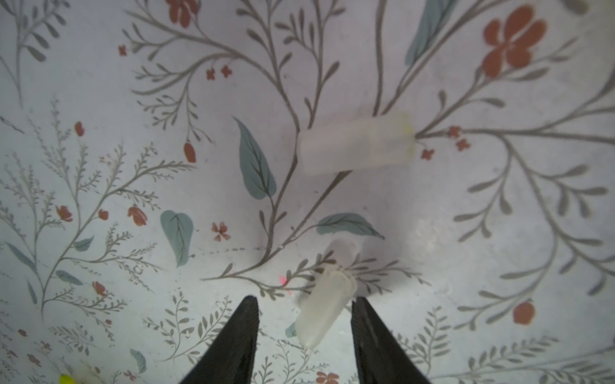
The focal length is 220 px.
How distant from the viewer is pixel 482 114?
0.226ft

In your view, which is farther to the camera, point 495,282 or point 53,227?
point 53,227

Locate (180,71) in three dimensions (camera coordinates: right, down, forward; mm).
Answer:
(-50, -43, 86)

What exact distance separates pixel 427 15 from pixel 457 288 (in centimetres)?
9.6

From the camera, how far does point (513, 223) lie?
0.078 metres

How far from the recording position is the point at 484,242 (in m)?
0.082

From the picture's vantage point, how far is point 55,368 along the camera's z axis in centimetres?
21.0

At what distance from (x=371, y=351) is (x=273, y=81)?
0.309 ft

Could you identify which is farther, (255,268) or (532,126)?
(255,268)

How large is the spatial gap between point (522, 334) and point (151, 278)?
19.2cm

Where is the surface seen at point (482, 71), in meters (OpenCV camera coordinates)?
(0.054, -0.033, 0.065)

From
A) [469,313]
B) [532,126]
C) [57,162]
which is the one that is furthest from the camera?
[57,162]

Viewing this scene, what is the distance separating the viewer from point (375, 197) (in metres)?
0.086

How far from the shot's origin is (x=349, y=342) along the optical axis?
0.376 feet

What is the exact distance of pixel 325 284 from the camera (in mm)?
103

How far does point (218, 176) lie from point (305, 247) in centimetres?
5.0

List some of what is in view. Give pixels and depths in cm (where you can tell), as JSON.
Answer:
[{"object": "table cover", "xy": [99, 99], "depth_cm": 9.8}, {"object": "loose pen cap", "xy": [324, 306]}]

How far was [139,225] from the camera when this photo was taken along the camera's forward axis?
119 millimetres
